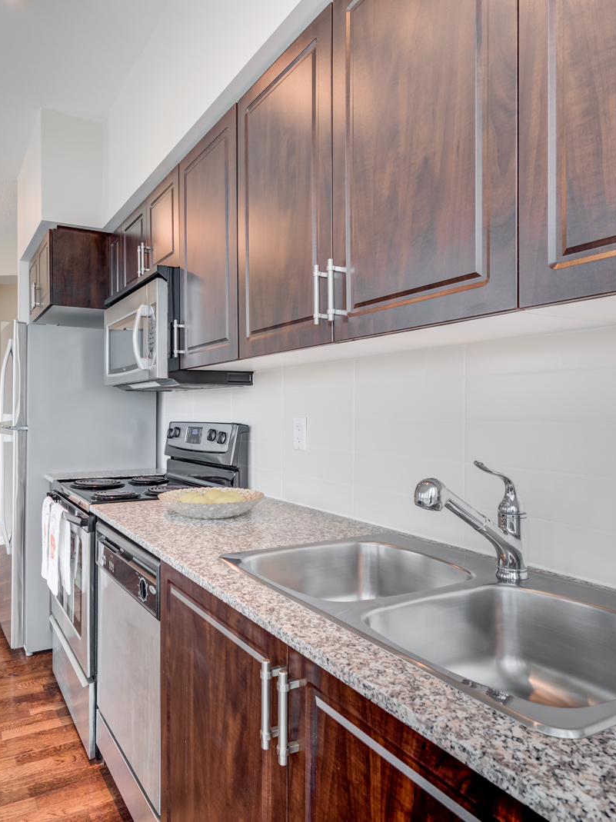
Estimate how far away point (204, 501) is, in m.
1.770
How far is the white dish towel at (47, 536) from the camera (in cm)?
248.2
